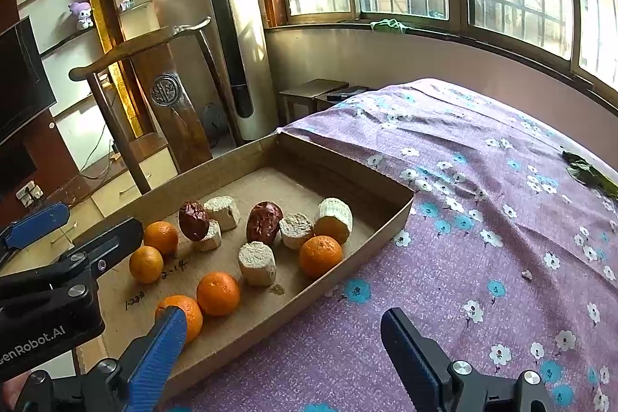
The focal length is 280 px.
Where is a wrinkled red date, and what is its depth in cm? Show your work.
Position in the image: (193, 221)
Opposite edges: (192, 202), (195, 241)
Apparent span = sqrt((195 - 192)^2 + (241 - 202)^2) = 39 px
True span ≈ 3.4 cm
Depth = focal length * true span / apparent span = 280 * 3.4 / 39 = 24.4 cm
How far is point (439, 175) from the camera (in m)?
0.300
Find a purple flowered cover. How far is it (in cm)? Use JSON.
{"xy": [512, 263], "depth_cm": 19.5}
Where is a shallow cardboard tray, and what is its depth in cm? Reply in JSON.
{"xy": [285, 170], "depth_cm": 34.1}
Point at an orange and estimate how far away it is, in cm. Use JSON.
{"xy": [218, 291], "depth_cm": 19.0}
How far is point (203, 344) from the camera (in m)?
0.188
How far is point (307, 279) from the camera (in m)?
0.221
